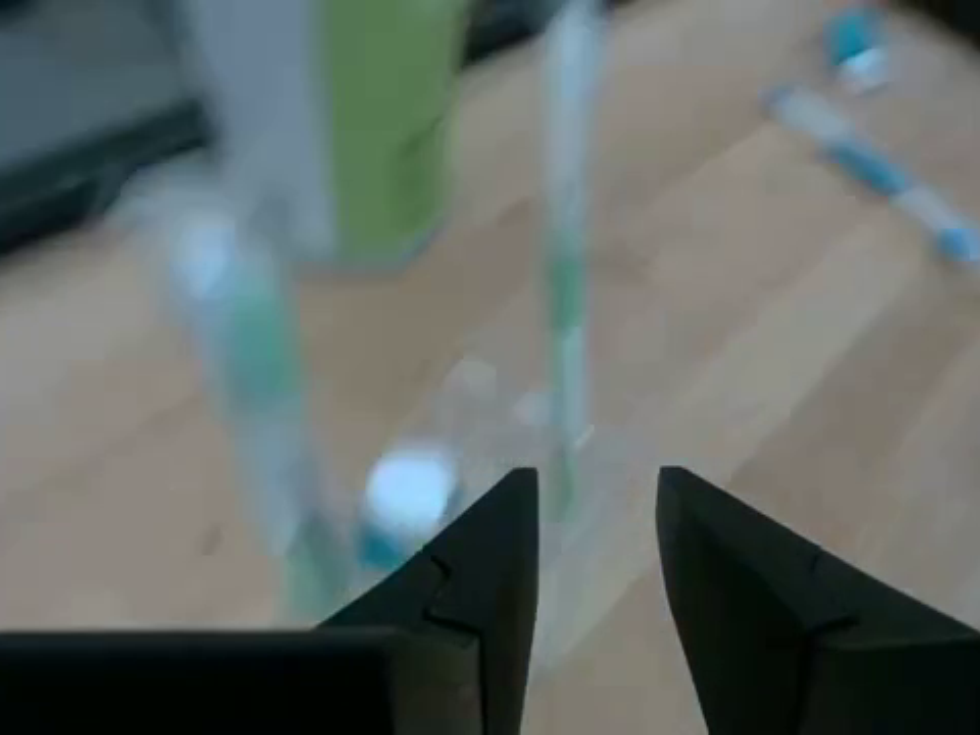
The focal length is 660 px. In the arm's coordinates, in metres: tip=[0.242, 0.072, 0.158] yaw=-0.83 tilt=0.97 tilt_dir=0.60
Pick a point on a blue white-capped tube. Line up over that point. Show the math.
Blue white-capped tube: pixel (799, 109)
Spot straight below the gripper: (475, 679)
Gap right in the picture ≈ 0.209 m
Gap up in the picture ≈ 0.372 m
Picture right, in the arm's axes = (cos(yaw), sin(yaw)) = (cos(-0.83), sin(-0.83)) = (0.675, -0.738)
Picture up, in the arm's axes = (-sin(yaw), cos(yaw)) = (0.738, 0.675)
Move = gap right · picture right + gap up · picture up = 0.209 · (0.675, -0.738) + 0.372 · (0.738, 0.675) = (0.416, 0.097) m
Goal = tip + move = (0.242, 0.072) + (0.416, 0.097) = (0.658, 0.169) m
Length of the move = √(0.416² + 0.097²) = 0.427 m
Lined up to begin with (within 0.02 m)? 0.427 ≥ 0.02, so no
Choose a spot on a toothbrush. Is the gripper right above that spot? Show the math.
Toothbrush: pixel (572, 350)
Spot straight below the gripper: (475, 679)
Gap right in the picture ≈ 0.041 m
Gap up in the picture ≈ 0.151 m
Picture right, in the arm's axes = (cos(yaw), sin(yaw)) = (cos(-0.83), sin(-0.83)) = (0.675, -0.738)
Picture up, in the arm's axes = (-sin(yaw), cos(yaw)) = (0.738, 0.675)
Move = gap right · picture right + gap up · picture up = 0.041 · (0.675, -0.738) + 0.151 · (0.738, 0.675) = (0.139, 0.072) m
Goal = tip + move = (0.242, 0.072) + (0.139, 0.072) = (0.381, 0.144) m
Length of the move = √(0.139² + 0.072²) = 0.157 m
Lined up (within 0.02 m)? 0.157 ≥ 0.02, so no
